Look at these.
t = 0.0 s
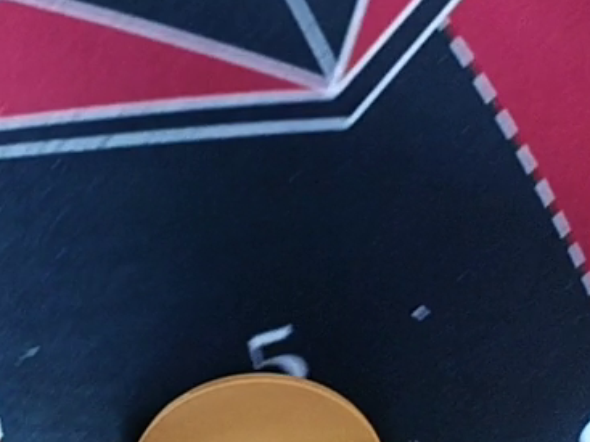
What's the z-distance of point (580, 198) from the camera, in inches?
3.8 inches

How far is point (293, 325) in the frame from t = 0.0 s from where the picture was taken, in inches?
3.8 inches

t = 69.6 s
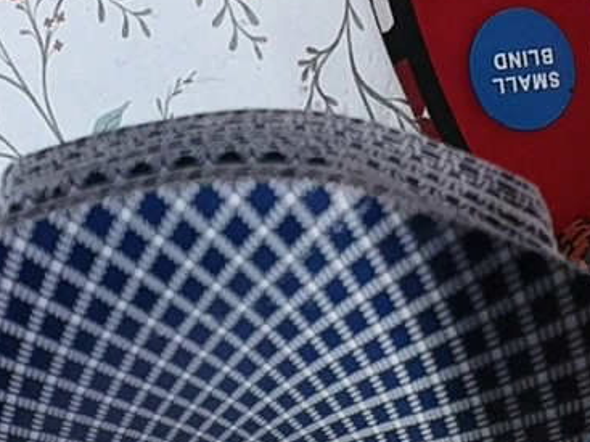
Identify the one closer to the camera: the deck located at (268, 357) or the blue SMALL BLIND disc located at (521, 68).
the deck

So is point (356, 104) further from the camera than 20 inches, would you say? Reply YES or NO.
NO

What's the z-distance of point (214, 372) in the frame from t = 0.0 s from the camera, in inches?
3.8 inches

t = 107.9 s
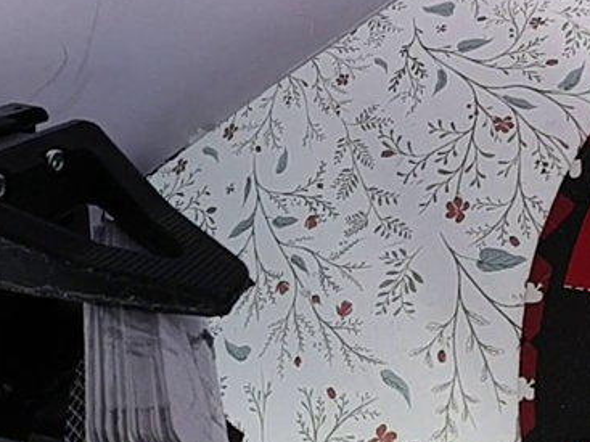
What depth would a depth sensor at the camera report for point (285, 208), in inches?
17.8 inches

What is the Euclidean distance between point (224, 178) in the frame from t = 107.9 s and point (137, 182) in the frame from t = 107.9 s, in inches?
14.6 inches

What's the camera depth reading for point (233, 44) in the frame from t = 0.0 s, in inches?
3.4 inches

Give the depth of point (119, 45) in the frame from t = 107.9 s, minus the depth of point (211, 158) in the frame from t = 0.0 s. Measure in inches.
16.7 inches

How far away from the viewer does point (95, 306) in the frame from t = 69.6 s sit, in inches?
1.6 inches

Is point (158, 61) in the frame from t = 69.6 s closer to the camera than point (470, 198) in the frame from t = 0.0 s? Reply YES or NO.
NO

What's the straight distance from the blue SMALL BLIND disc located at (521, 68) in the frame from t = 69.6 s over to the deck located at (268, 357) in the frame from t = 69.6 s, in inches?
7.5 inches

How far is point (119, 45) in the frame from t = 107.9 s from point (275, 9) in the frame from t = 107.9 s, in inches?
6.5 inches

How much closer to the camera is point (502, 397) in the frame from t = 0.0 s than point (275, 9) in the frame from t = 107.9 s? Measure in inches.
17.1 inches

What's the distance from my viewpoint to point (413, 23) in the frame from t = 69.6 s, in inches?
7.7 inches

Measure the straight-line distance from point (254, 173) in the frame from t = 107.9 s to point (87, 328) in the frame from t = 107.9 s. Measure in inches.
15.4 inches

